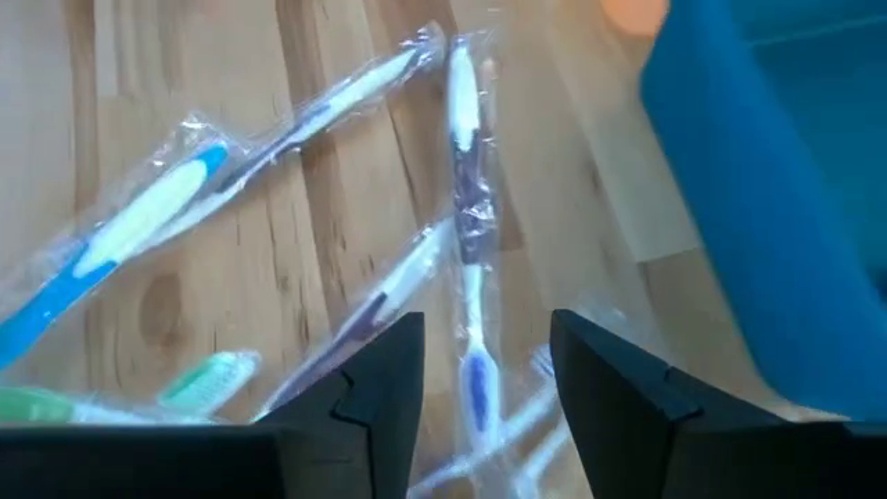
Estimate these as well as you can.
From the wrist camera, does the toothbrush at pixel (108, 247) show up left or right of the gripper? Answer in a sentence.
It's left for the toothbrush at pixel (108, 247).
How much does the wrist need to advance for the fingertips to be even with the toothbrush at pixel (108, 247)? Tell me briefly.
Roughly 63 mm ahead of the tips.
